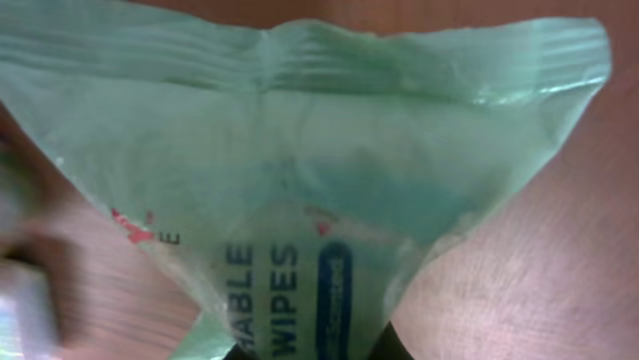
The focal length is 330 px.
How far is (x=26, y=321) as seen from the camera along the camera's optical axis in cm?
18.2

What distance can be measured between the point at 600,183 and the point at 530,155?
0.094 ft

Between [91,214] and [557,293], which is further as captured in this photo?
[91,214]

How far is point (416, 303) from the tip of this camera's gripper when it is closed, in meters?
0.077

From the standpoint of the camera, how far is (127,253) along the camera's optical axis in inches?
6.58

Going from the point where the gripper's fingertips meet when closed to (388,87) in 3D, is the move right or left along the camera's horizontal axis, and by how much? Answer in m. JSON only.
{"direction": "right", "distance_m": 0.026}

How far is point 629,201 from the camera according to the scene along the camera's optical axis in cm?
11.9

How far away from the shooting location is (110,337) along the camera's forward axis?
0.197 m

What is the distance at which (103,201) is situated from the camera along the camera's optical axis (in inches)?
6.08

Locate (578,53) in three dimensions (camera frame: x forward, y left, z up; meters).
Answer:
(0.102, -0.084, 0.040)

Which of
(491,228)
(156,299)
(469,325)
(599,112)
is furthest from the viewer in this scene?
(156,299)

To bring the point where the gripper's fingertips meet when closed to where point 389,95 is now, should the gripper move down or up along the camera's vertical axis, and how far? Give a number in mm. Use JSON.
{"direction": "up", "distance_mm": 66}

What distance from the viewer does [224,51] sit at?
12.2cm

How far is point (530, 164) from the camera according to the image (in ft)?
0.385

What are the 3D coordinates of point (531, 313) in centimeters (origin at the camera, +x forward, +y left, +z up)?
(14.3, -9.6, -6.0)

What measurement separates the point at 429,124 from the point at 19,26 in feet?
0.549

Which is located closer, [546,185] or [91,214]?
[546,185]

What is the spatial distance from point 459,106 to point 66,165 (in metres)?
0.173

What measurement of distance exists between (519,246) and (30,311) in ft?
0.838

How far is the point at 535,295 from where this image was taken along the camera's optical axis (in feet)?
0.458

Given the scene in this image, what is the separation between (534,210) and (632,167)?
0.033 metres

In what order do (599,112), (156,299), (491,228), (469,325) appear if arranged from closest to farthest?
(599,112) → (491,228) → (469,325) → (156,299)

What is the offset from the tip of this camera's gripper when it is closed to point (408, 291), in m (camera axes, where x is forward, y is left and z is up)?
(0.054, -0.043, -0.017)

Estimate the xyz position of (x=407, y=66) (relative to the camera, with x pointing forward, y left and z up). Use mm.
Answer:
(112, -32, 39)

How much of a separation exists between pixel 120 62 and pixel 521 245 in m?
0.180

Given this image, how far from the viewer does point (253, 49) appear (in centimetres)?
11.9

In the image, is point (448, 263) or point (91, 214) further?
point (91, 214)
